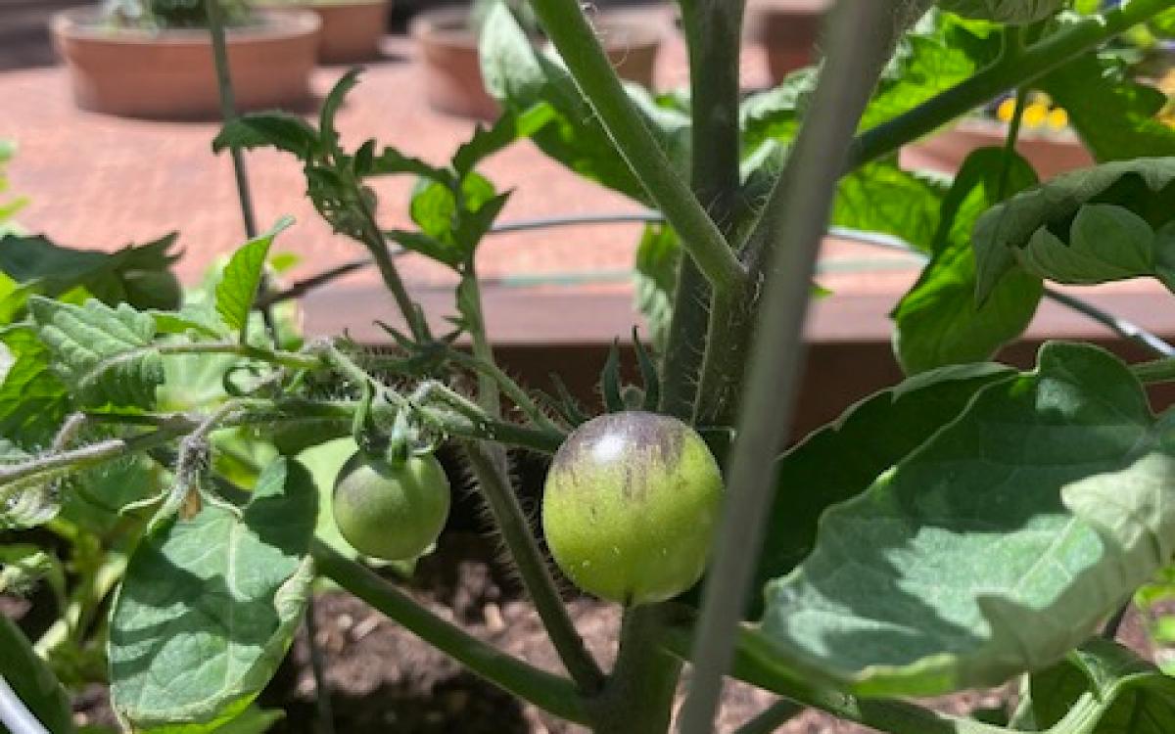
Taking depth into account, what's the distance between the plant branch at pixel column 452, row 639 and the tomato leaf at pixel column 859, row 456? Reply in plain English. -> Estimated: 4.4 inches.
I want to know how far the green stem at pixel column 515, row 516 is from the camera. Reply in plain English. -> About 17.0 inches from the camera.
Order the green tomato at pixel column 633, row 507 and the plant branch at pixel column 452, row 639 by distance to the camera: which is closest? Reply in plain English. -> The green tomato.
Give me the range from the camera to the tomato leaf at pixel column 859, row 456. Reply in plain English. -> The camera is 14.0 inches from the tomato leaf at pixel column 859, row 456.
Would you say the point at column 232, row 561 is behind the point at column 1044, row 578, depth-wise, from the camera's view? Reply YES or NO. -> YES
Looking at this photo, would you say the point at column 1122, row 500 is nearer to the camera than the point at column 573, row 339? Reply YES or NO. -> YES
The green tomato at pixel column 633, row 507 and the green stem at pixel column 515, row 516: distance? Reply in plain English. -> They're about 4.2 inches apart.
